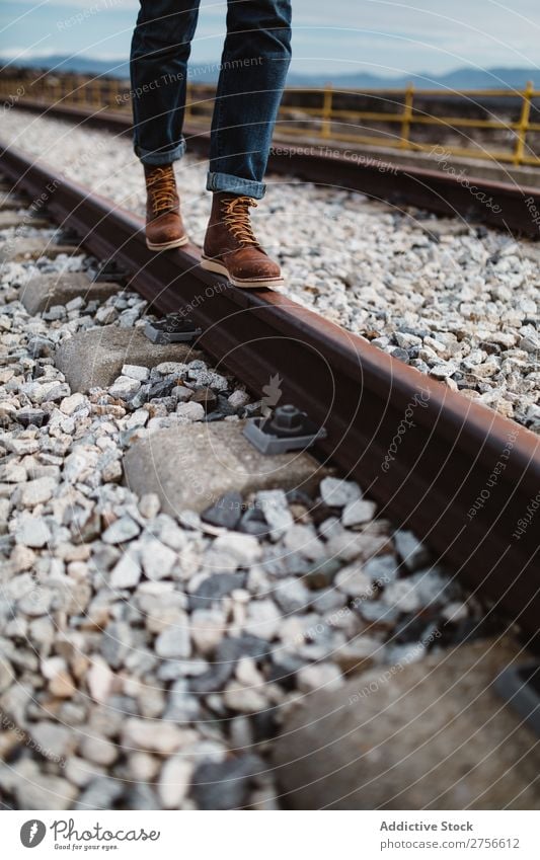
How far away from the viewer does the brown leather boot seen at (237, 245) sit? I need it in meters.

2.57m

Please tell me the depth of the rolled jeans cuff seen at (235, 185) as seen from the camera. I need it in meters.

2.63m

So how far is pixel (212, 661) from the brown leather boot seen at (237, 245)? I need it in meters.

1.09m

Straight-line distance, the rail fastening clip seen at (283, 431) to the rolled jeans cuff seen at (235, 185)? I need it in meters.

0.75m

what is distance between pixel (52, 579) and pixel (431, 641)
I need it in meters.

0.57m

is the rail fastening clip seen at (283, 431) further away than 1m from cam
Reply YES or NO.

YES

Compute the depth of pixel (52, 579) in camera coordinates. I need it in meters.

1.87m

